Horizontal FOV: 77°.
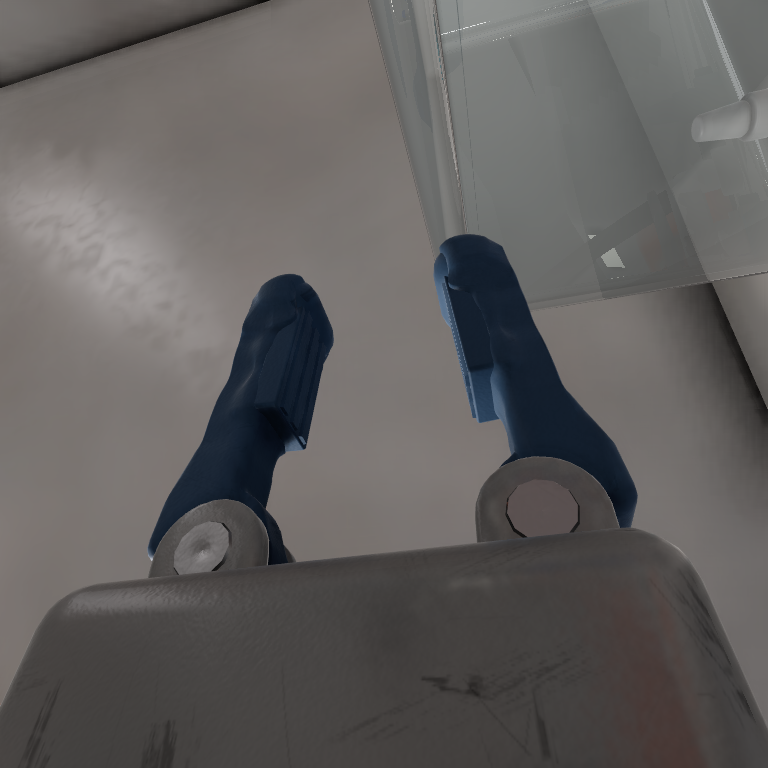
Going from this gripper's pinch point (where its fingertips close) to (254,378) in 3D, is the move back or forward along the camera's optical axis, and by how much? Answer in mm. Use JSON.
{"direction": "back", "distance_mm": 22}

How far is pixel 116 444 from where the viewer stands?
402 mm

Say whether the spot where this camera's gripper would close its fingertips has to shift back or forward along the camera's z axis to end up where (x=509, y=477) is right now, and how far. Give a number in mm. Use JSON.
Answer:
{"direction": "back", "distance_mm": 52}

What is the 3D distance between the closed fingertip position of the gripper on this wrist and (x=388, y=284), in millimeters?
294

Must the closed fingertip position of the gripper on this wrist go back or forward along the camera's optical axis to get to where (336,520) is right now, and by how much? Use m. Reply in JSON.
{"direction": "forward", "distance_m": 0.205}

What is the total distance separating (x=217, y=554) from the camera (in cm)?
7.2

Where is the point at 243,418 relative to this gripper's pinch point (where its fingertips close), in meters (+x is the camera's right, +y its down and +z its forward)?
(-0.026, 0.029, -0.028)

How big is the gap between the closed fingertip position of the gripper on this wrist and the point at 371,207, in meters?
0.365

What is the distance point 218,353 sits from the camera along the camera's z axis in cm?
42.0

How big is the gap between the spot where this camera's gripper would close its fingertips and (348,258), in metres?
0.327

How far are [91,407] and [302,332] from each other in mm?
401

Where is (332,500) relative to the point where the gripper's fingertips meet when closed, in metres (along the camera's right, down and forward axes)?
(-0.035, 0.102, 0.212)

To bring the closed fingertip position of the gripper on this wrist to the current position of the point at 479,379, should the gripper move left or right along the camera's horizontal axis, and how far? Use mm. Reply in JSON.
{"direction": "right", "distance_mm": 18}

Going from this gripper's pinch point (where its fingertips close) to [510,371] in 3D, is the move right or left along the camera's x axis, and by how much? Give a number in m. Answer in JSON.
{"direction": "right", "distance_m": 0.023}

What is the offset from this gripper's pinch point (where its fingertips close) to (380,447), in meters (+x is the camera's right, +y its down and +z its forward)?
(-0.002, 0.067, 0.221)

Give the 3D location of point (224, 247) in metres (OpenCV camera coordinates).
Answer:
(-0.159, -0.136, 0.483)

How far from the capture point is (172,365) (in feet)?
1.402

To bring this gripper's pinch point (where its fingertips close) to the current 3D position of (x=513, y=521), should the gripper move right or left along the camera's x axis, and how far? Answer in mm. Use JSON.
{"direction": "right", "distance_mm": 18}

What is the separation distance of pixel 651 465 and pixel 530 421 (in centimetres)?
26.1

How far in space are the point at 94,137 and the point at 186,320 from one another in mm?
398
